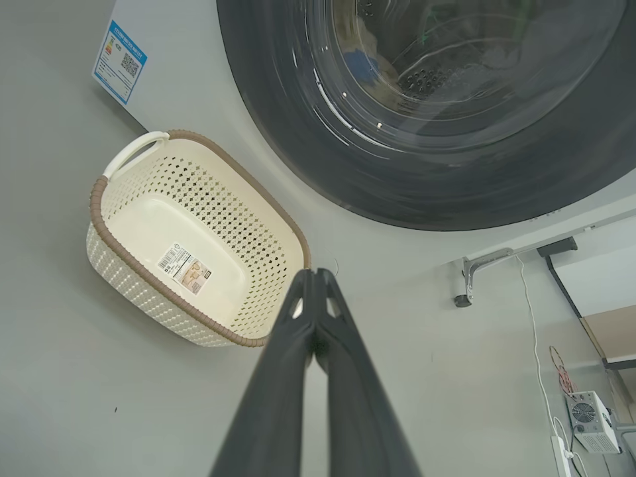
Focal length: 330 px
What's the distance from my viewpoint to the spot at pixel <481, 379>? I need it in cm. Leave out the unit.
116.0
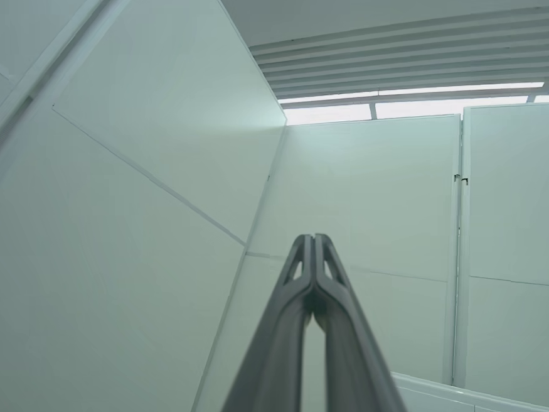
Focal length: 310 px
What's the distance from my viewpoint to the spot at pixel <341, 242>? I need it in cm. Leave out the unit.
109.6
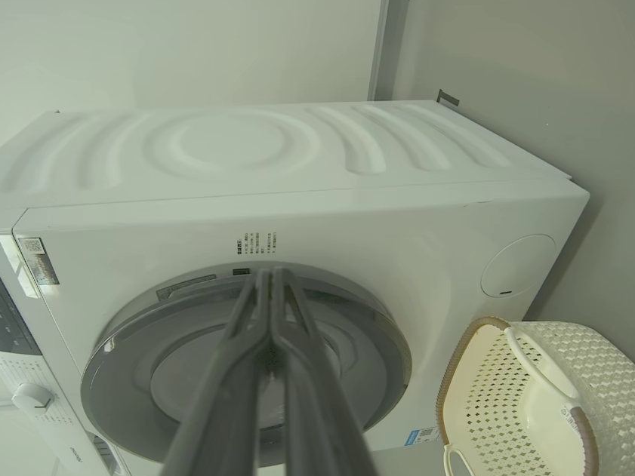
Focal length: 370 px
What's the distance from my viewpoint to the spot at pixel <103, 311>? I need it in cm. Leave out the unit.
42.7
